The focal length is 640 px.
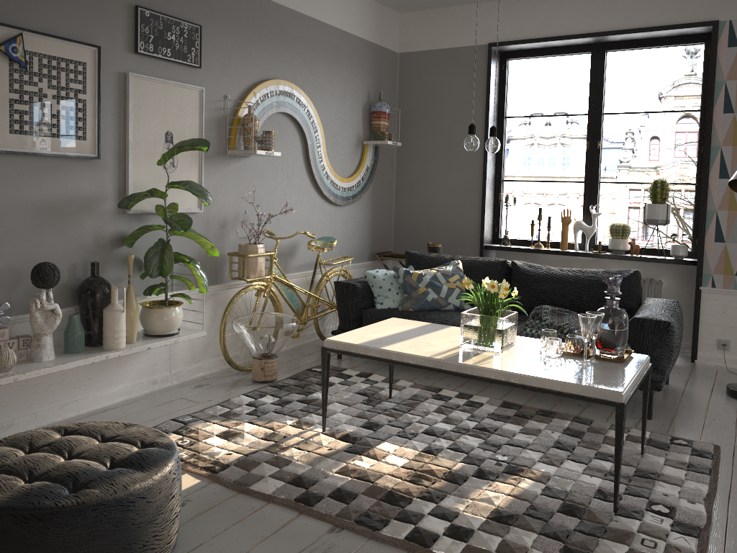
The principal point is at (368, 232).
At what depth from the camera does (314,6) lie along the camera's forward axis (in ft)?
16.6

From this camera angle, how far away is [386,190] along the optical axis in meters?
6.23

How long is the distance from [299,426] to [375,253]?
2.82 m

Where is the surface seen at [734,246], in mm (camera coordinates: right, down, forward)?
(2779, 104, 4835)

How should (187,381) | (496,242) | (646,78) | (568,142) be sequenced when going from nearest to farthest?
(187,381) < (496,242) < (646,78) < (568,142)

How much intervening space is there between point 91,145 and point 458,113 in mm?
3501

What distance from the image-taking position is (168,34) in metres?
3.83

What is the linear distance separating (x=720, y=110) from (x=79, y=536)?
195 inches

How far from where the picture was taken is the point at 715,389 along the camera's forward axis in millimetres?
4290

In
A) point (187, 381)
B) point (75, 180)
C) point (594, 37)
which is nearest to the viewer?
point (75, 180)

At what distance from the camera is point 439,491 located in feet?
8.75

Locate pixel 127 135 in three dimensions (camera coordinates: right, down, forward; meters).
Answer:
(-1.37, -0.55, 3.63)

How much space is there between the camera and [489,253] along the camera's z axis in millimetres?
5977

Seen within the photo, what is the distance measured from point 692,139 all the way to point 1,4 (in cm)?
3486

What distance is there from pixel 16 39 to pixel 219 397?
221 cm

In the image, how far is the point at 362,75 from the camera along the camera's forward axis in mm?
5734

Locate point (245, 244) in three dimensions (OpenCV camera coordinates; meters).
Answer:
(-0.83, 0.08, 4.27)

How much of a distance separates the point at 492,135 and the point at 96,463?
87.1 inches

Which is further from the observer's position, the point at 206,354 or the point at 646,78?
the point at 646,78

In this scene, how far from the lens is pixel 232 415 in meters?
3.48

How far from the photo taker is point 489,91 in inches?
227

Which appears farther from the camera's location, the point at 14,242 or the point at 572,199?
the point at 572,199

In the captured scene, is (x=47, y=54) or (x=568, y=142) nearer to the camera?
(x=47, y=54)
